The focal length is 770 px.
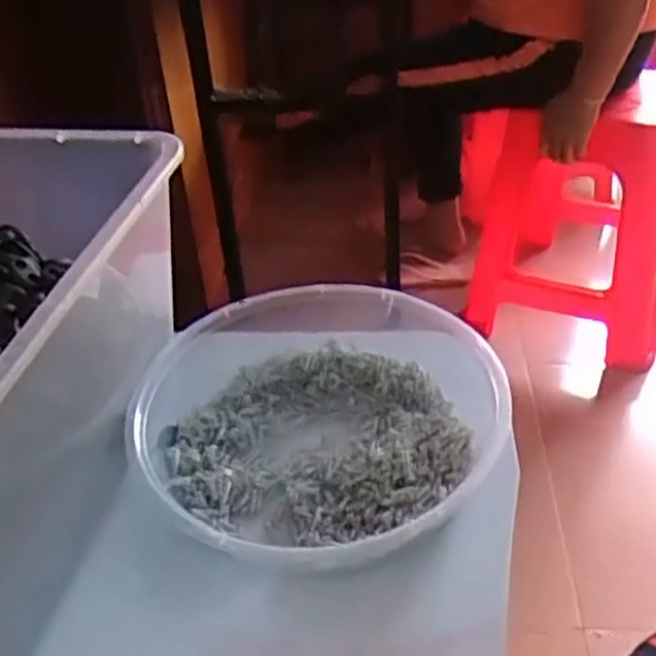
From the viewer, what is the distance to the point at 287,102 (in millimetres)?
1550

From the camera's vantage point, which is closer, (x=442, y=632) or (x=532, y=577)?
(x=442, y=632)

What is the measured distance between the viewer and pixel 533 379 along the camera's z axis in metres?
1.556

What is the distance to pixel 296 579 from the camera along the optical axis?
33.3 centimetres

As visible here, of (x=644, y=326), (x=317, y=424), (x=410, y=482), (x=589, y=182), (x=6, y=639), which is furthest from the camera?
(x=589, y=182)

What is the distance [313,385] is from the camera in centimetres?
44.5

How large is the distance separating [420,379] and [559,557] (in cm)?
128.0

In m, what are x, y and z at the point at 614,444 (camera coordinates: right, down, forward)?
(0.585, 0.238, 1.575)

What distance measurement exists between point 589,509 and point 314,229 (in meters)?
0.861

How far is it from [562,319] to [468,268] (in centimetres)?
36.8

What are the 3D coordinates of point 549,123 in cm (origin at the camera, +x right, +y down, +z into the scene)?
(37.1, -34.3, 130.9)

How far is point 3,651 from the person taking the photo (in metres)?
0.324

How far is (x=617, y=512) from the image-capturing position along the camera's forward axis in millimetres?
1574

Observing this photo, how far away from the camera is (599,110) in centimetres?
138.8

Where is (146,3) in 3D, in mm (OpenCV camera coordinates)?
(-303, -542, 1309)

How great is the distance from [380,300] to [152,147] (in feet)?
0.499

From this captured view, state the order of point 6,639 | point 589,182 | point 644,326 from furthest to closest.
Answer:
point 589,182
point 644,326
point 6,639

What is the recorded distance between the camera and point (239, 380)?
445 millimetres

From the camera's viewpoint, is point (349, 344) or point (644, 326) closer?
point (349, 344)

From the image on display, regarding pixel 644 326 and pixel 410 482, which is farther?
pixel 644 326

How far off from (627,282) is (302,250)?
71.6 cm

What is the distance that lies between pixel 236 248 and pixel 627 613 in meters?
1.130

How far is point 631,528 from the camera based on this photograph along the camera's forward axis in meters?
1.577
